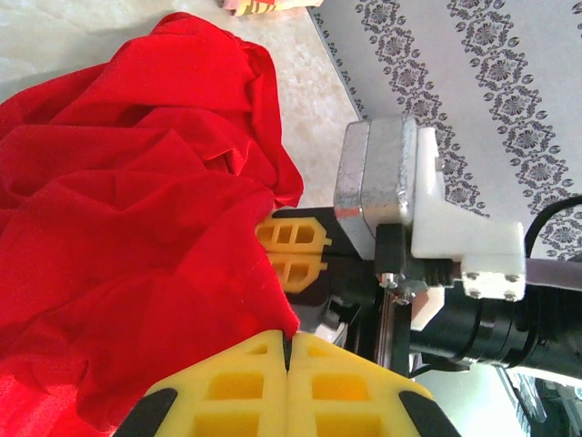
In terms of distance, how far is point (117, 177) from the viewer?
0.225 metres

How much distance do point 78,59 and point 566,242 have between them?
2.451 ft

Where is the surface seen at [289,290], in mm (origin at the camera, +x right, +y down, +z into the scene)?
(2, 33, 169)

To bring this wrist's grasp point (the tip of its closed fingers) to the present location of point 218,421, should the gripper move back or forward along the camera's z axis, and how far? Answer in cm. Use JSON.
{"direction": "back", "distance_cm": 3.4}

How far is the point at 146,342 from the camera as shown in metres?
0.174

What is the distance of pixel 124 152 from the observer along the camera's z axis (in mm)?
252

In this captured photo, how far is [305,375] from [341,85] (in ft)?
1.999

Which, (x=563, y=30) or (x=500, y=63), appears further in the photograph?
(x=500, y=63)

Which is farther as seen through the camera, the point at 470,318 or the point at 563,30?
the point at 563,30

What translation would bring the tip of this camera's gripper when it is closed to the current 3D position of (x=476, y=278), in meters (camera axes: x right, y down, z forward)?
(0.052, -0.019, 0.005)

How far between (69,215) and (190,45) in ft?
0.728

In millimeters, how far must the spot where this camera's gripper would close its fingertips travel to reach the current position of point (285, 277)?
80

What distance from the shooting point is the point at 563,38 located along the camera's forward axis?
1.635 feet

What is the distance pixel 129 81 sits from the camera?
288mm

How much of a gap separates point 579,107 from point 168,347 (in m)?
0.643

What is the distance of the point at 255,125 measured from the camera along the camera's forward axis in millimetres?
421

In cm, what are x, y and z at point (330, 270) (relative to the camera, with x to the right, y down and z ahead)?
(2.1, 2.3, 16.6)

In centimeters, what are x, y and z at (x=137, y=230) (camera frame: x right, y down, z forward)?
(-8.8, 0.6, 21.4)

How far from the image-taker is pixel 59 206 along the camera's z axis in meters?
0.202

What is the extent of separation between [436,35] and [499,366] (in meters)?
0.578

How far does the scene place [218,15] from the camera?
0.443 metres

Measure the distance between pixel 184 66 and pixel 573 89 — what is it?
547mm

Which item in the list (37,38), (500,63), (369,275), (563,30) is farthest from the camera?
(500,63)

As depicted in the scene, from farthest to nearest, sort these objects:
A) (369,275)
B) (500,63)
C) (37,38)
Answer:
(500,63)
(37,38)
(369,275)

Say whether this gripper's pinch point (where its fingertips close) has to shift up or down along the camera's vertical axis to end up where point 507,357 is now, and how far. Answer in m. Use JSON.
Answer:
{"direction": "down", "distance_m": 0.029}

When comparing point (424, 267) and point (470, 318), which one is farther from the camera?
point (470, 318)

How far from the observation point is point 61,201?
7.97 inches
